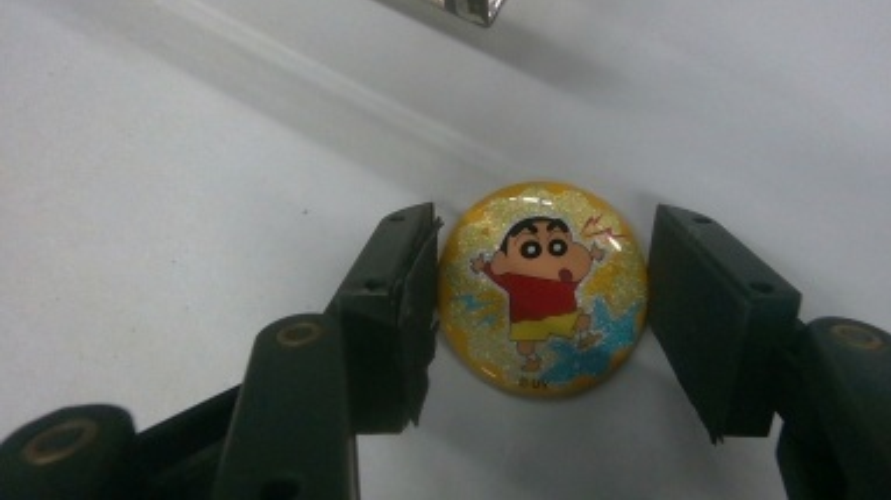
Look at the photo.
Operator: How far should the jaws open to grab the round badge?
Robot: Roughly 3.7cm.
Operator: I want to know how far the round badge is from the camera.
Robot: The camera is 8.9cm from the round badge.
